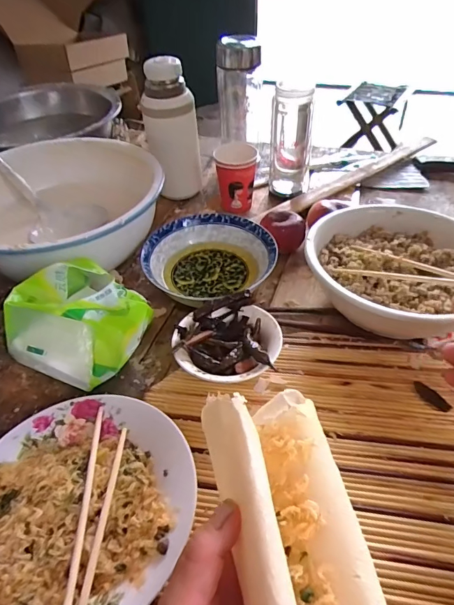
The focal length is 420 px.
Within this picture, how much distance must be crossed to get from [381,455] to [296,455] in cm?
14.0

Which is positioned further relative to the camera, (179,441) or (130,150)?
(130,150)

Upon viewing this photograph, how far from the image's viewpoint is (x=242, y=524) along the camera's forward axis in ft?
0.730

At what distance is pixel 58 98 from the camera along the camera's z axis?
2.920 ft

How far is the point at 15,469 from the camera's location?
36.4 centimetres

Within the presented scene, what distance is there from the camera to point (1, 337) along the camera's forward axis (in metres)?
0.449

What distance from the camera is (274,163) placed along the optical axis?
0.706 metres

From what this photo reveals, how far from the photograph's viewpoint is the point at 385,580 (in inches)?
12.15

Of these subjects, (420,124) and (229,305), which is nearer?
(229,305)

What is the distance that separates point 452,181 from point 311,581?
0.725 m

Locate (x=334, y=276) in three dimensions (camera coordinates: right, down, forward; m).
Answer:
(0.128, -0.031, 0.497)

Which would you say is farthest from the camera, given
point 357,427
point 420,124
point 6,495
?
point 420,124

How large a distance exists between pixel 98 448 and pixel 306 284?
340 mm

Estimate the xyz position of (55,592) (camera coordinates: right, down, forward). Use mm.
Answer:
(-119, 201, 292)

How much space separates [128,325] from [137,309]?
1.9 cm

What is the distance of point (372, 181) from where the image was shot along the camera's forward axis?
76.3 centimetres

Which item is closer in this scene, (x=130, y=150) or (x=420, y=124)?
(x=130, y=150)

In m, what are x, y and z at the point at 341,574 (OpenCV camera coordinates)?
(0.063, 0.150, 0.231)

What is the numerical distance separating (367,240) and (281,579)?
0.452 m

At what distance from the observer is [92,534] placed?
0.317 meters

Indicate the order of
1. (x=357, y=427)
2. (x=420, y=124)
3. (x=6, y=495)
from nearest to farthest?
(x=6, y=495) → (x=357, y=427) → (x=420, y=124)

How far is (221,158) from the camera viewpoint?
661 mm

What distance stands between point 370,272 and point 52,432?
377 mm
